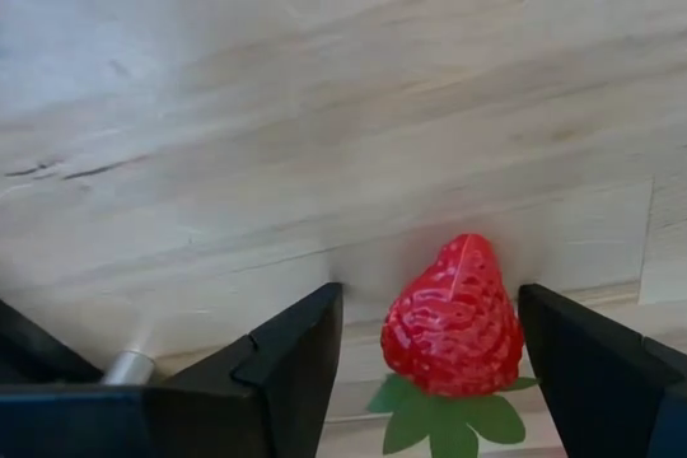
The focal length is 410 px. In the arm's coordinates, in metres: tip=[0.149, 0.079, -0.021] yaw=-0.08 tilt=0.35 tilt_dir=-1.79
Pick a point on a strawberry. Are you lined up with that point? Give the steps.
Strawberry: pixel (452, 322)
Where the gripper would land: (442, 305)
Error right in the picture ≈ 0.001 m
Error up in the picture ≈ 0.014 m (as if seen from straight overhead; perspective puts the point's pixel below the landing spot)
Picture right, in the arm's axes = (cos(yaw), sin(yaw)) = (cos(-0.08), sin(-0.08)) = (0.997, -0.080)
Picture up, in the arm's axes = (-sin(yaw), cos(yaw)) = (0.080, 0.997)
Move = error right · picture right + error up · picture up = 0.001 · (0.997, -0.080) + 0.014 · (0.080, 0.997) = (0.002, 0.014) m
New position = tip + move = (0.149, 0.079) + (0.002, 0.014) = (0.151, 0.093) m
Length of the move = √(0.002² + 0.014²) = 0.014 m
Lined up (within 0.02 m)? 0.014 < 0.02, so yes
